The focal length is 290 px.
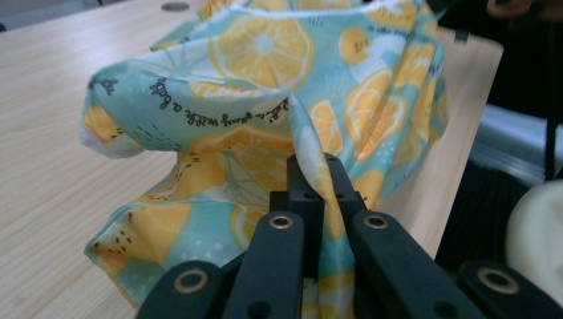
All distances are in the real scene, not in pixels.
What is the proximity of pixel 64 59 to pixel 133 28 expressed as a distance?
0.386ft

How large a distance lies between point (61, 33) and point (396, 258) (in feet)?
1.758

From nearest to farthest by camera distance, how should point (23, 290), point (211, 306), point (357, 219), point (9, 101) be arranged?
point (211, 306), point (357, 219), point (23, 290), point (9, 101)

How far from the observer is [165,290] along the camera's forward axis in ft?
0.177

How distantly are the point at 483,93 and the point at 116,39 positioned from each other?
1.687ft

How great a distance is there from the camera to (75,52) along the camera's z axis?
0.382 m

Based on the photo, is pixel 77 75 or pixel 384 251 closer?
pixel 384 251

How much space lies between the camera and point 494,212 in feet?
0.991

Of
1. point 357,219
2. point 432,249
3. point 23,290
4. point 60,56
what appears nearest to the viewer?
point 357,219

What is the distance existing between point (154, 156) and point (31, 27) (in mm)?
359

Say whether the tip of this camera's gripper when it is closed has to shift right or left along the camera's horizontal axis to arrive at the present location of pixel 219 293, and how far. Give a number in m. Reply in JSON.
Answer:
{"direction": "left", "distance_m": 0.022}

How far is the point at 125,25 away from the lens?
0.450 m

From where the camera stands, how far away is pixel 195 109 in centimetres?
10.3

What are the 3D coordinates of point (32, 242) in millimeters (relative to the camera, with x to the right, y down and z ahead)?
(-171, 57, 196)

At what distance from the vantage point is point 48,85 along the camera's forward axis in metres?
0.324

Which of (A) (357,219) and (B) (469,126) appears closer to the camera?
(A) (357,219)

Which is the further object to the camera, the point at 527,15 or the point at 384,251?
the point at 527,15

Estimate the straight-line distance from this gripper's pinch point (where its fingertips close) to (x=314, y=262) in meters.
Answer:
0.038

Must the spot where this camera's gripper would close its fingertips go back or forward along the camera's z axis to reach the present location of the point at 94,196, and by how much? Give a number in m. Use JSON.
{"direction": "forward", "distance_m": 0.112}

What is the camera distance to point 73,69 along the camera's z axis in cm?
35.1

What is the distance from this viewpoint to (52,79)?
334 millimetres

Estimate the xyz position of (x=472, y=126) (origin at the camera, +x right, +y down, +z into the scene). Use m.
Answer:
(0.214, -0.037, 0.322)

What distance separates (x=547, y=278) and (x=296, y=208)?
228 mm

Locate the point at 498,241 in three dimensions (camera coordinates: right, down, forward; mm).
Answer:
(209, 79, 276)

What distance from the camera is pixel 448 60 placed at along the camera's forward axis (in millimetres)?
435

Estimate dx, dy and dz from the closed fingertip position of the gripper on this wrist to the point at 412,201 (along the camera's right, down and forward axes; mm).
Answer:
(102, 28, 132)

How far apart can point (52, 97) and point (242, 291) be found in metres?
0.366
